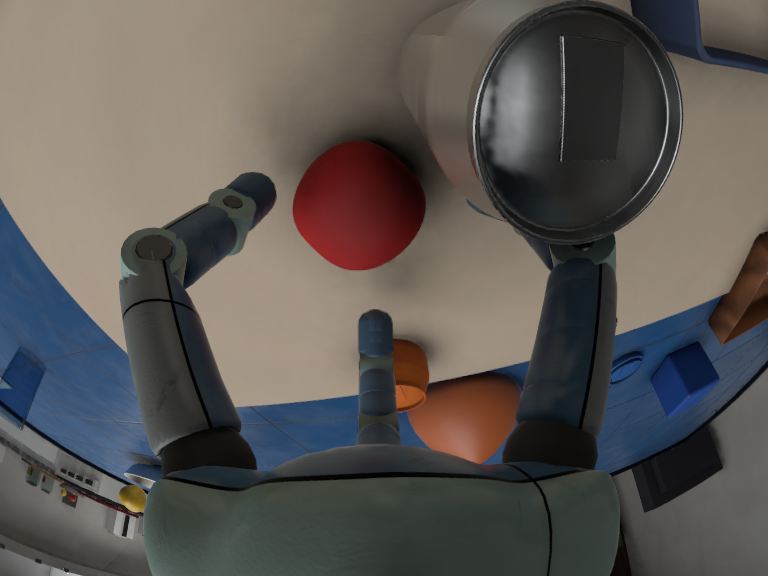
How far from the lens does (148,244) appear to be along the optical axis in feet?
0.206

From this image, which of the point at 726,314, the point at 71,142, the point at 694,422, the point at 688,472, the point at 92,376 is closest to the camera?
the point at 71,142

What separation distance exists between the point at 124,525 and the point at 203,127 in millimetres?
5089

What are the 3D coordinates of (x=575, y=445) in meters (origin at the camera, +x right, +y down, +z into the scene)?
(0.033, 0.027, 0.044)

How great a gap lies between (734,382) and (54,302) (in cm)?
143.1

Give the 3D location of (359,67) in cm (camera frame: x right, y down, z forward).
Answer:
(-1.0, -8.9, 11.0)

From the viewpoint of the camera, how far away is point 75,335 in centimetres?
23.6

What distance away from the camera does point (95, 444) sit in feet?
1.873

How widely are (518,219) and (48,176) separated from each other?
0.831 ft

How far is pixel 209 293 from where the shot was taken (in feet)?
0.629

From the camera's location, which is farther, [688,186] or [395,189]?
[688,186]

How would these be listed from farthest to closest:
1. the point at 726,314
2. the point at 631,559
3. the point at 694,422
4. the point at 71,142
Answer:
the point at 631,559, the point at 694,422, the point at 726,314, the point at 71,142

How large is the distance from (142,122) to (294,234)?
10.3 centimetres

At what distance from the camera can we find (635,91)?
0.040m

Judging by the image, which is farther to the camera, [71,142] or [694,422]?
[694,422]

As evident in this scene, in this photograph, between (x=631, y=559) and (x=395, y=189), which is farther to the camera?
(x=631, y=559)

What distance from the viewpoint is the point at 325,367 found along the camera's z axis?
25.1 centimetres

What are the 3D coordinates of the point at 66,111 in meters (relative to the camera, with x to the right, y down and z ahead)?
(-0.173, -0.096, 0.095)

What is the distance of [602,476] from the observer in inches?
1.53

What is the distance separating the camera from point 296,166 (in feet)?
0.458

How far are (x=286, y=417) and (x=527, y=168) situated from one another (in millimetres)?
358

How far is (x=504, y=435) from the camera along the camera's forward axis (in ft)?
0.896

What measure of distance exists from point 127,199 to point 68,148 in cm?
5.5
